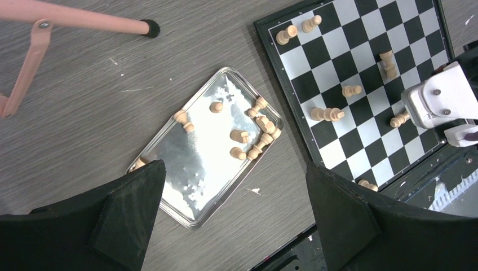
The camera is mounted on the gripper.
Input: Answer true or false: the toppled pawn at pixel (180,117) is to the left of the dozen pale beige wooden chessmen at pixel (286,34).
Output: true
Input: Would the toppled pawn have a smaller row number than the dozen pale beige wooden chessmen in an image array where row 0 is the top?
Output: no
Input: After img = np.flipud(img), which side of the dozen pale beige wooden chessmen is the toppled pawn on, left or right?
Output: left
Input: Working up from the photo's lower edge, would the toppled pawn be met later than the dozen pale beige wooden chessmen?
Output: no
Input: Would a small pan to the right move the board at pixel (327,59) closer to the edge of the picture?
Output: no
